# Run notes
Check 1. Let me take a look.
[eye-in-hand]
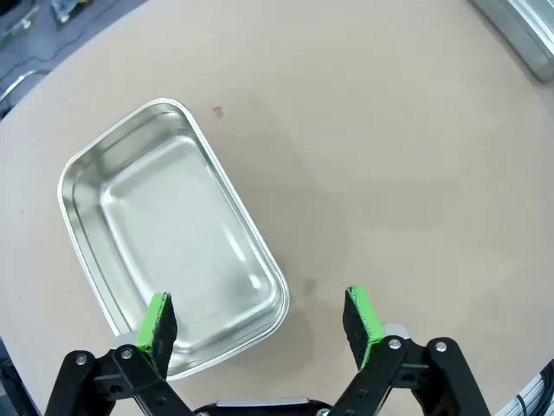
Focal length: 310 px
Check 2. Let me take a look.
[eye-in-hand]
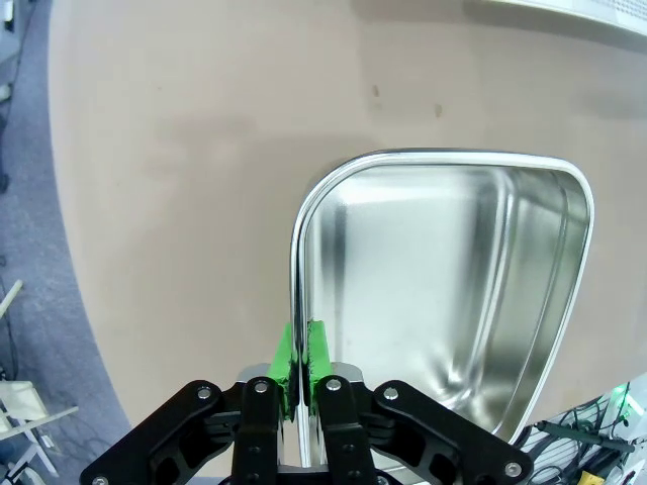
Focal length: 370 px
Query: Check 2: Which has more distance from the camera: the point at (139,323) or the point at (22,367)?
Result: The point at (22,367)
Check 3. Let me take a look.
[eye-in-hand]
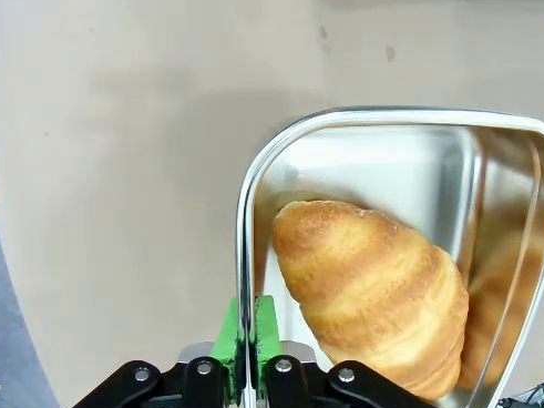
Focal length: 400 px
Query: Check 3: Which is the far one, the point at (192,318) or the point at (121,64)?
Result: The point at (192,318)
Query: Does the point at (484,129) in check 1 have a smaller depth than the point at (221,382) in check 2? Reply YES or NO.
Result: YES
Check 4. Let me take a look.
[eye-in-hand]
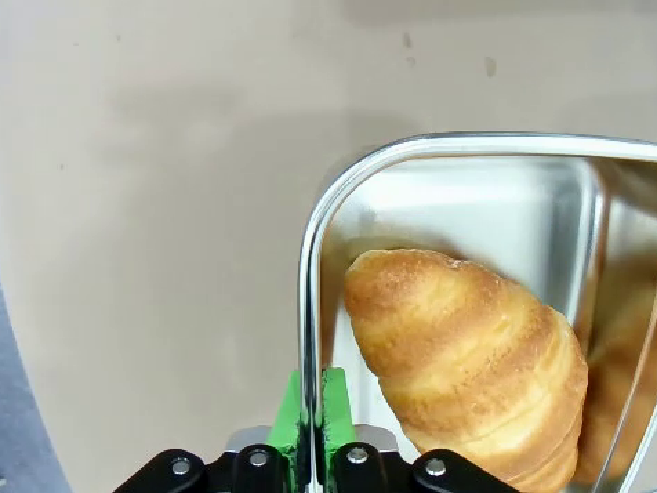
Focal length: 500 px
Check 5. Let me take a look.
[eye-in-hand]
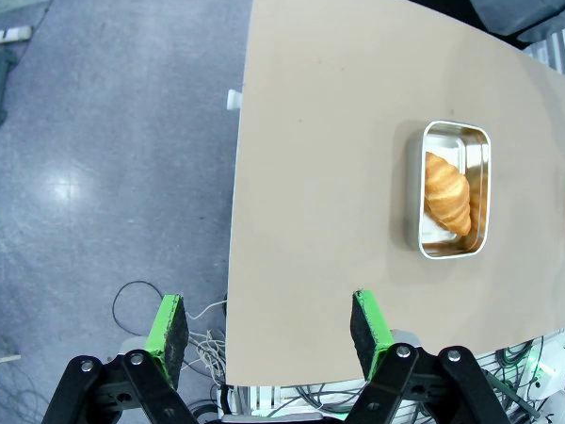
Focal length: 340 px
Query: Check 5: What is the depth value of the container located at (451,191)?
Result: About 42.6 cm
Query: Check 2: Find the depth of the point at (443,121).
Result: About 30.2 cm
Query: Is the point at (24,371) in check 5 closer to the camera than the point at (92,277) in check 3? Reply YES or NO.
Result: NO
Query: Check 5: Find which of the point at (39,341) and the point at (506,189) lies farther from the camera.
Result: The point at (39,341)
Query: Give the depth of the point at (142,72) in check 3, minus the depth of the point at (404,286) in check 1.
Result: 6.4 cm
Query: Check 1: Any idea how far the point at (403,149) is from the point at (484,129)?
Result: About 9.5 cm
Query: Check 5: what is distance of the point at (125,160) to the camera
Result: About 123.9 cm
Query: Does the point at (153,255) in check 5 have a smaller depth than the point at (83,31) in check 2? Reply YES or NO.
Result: NO
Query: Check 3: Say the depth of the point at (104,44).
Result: About 29.3 cm
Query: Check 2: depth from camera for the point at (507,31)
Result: About 27.9 cm
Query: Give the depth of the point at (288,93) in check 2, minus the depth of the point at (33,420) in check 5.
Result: -95.5 cm
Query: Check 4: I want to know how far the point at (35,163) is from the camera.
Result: About 31.0 cm
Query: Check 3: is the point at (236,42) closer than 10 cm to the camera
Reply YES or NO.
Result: NO
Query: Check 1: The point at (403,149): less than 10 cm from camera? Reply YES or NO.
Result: NO
